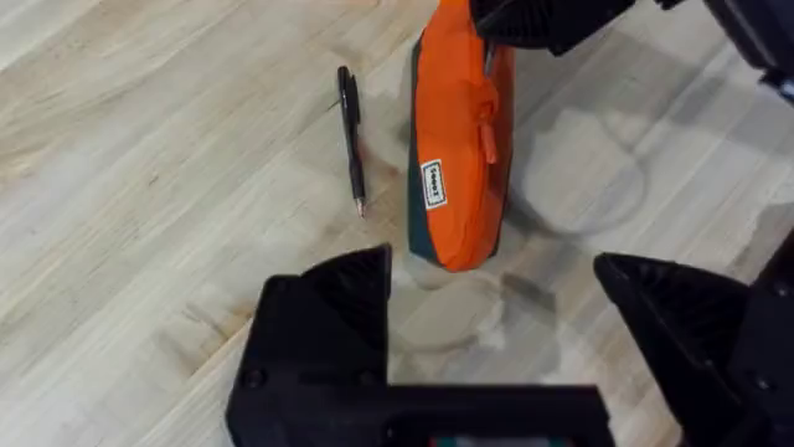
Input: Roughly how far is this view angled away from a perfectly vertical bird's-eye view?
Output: 15 degrees
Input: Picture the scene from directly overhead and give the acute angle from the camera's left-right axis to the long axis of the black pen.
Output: 84 degrees
